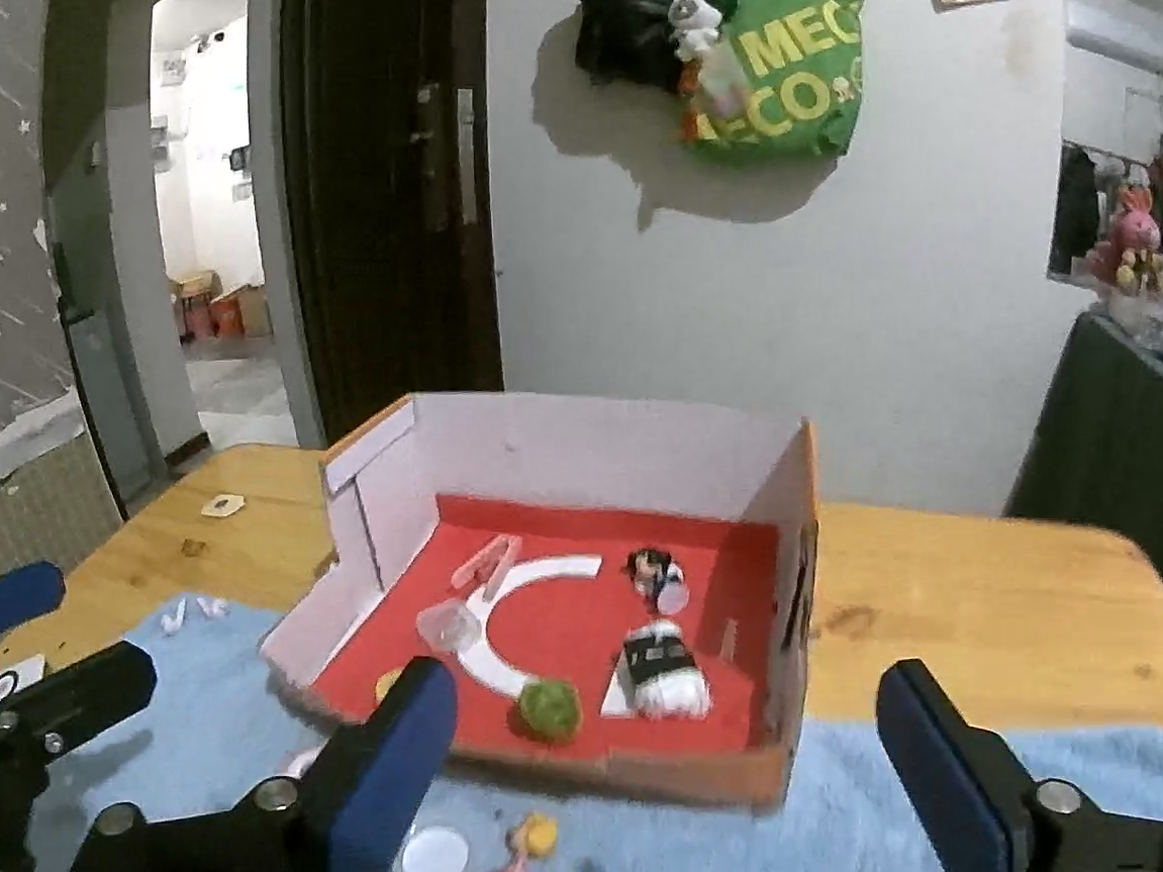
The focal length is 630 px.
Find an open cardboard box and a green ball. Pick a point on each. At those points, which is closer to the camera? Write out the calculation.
Open cardboard box: at (568, 447), depth ~ 41.1 cm
Green ball: at (548, 706), depth ~ 27.6 cm
Comparison: 27.6 < 41.1
Answer: green ball
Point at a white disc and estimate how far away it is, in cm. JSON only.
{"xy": [434, 858], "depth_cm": 23.6}
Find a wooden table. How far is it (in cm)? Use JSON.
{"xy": [1023, 603], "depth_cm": 38.4}
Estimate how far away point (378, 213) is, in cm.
107.7
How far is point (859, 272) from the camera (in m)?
1.115
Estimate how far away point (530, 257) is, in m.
1.255
